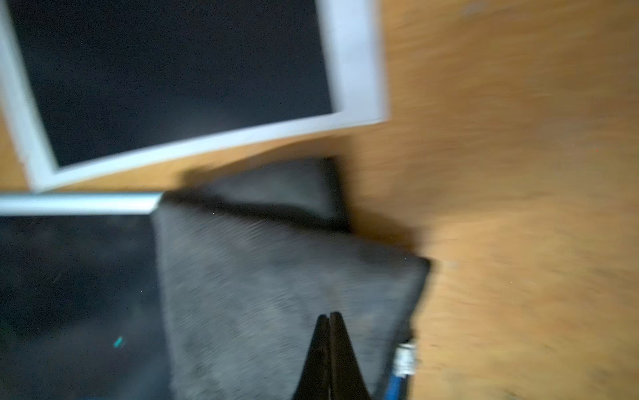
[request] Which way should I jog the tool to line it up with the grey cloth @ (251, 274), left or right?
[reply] Pretty sure it's left.
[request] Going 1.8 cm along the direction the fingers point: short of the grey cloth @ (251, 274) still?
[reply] Yes
